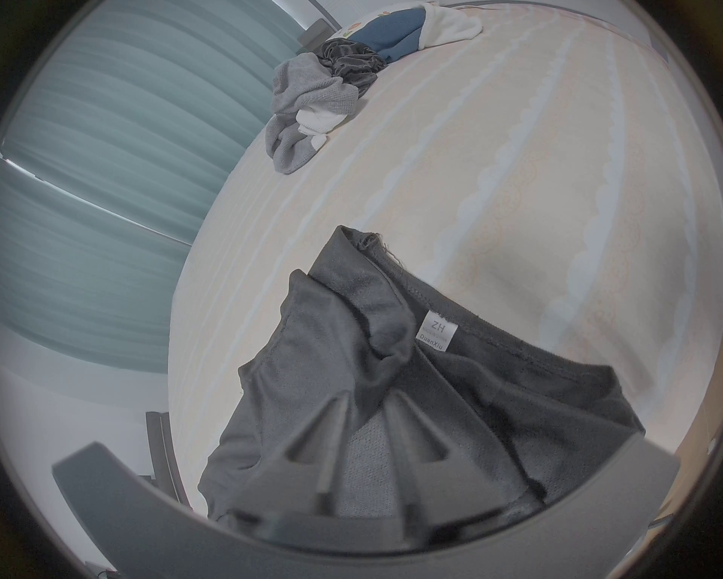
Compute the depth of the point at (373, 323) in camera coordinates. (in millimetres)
Close to 136 millimetres.
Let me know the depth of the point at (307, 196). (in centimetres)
I'd say 23.1 centimetres.
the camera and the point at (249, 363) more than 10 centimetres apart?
Yes.
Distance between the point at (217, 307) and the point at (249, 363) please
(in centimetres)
It comes to 19.5 centimetres.
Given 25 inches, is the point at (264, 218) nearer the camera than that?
Yes.
